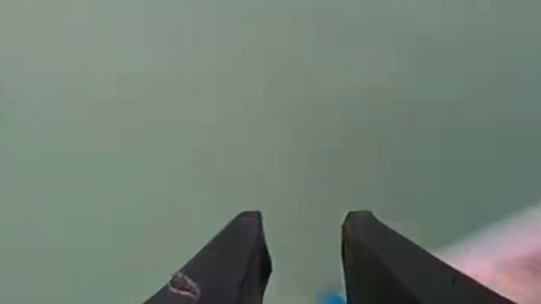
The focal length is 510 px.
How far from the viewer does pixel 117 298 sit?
0.670ft

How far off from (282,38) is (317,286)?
8.3cm

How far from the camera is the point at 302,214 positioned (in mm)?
169

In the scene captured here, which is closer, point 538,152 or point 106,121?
point 538,152

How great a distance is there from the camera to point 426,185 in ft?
0.499

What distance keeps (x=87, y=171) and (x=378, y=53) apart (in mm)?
122

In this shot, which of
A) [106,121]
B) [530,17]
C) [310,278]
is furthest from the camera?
[106,121]

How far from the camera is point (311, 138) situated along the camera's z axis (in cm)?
16.5

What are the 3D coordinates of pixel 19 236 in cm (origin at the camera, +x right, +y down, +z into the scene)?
(-11.1, 3.7, 22.1)

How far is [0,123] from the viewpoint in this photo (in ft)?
0.714

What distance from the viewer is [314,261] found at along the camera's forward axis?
0.555ft

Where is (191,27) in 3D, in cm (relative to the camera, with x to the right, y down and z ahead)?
(-2.7, -4.4, 17.7)

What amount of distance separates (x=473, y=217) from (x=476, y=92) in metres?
0.036

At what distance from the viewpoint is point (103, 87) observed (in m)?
0.194

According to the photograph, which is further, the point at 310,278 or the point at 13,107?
the point at 13,107

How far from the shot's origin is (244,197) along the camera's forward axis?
177mm

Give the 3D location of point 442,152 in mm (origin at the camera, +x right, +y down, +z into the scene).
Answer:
(50, 0, 150)

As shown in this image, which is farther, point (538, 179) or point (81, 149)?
point (81, 149)

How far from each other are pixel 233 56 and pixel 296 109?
28mm

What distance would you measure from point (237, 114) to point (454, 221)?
0.078 meters

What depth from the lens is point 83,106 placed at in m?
0.199

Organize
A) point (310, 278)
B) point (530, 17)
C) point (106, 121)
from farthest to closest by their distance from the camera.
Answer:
point (106, 121)
point (310, 278)
point (530, 17)

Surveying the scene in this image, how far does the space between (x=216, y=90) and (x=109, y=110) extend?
4.8 centimetres
